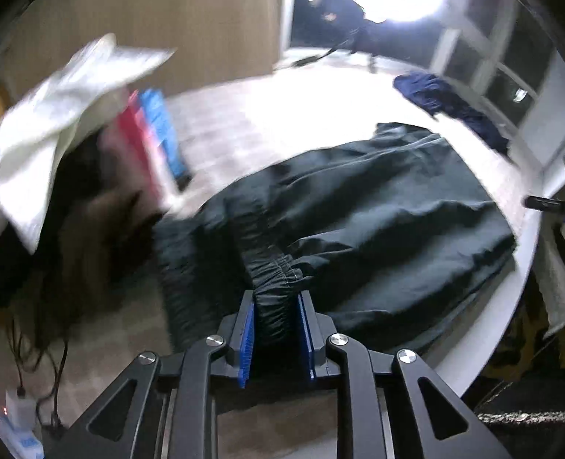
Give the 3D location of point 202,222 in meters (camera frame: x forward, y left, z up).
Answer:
(0.146, 0.054, 0.005)

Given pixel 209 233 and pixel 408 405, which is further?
pixel 209 233

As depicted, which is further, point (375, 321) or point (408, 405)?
point (375, 321)

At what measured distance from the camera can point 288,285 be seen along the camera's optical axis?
11.4 cm

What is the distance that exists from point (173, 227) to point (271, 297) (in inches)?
3.46

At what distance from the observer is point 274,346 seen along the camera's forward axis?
0.11 metres

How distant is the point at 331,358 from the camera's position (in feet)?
0.22

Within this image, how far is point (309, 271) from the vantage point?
0.386 ft

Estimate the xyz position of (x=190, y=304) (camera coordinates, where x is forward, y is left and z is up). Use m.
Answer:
(0.129, 0.058, -0.047)

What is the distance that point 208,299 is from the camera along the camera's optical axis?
0.425 feet

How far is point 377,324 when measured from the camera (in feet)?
0.36

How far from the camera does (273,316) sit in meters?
0.11

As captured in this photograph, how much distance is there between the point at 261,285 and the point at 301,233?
0.139 feet

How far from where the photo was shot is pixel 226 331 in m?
0.08

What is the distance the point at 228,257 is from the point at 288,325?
0.181 feet

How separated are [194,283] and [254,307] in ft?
0.17

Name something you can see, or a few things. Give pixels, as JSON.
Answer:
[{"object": "dark green trousers", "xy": [372, 215]}, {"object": "bed", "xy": [281, 109]}, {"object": "light wooden cabinet", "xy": [192, 33]}]

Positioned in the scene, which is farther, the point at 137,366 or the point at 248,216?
the point at 248,216
